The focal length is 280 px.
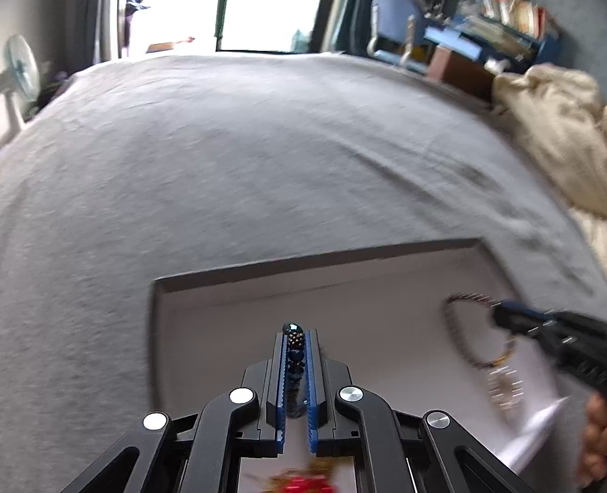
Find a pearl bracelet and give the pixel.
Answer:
(503, 388)

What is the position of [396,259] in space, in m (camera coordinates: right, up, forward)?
(0.074, -0.010, 0.216)

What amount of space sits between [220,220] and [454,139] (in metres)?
0.56

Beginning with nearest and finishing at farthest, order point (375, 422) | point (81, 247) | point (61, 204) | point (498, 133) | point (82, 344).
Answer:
point (375, 422)
point (82, 344)
point (81, 247)
point (61, 204)
point (498, 133)

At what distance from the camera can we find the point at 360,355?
0.581 ft

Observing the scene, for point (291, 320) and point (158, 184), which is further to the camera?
point (158, 184)

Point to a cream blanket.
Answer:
(572, 130)

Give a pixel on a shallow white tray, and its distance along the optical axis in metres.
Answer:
(225, 299), 0.174 metres

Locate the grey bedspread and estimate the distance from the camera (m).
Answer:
(229, 162), 0.289 m

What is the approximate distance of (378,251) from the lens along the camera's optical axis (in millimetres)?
202

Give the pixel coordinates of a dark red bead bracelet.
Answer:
(465, 331)

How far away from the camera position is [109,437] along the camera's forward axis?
104 mm

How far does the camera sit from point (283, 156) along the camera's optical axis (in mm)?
318

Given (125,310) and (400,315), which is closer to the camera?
(125,310)

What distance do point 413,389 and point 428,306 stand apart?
7.6cm

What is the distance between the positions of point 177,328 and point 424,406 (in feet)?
0.57

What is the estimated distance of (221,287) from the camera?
16.5 cm

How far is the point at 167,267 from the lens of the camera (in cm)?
19.0

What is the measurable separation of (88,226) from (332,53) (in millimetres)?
2213

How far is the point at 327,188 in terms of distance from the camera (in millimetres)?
294

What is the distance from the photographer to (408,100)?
64.2 cm

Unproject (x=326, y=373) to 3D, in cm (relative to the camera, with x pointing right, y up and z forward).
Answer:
(0.8, -4.3, 8.8)
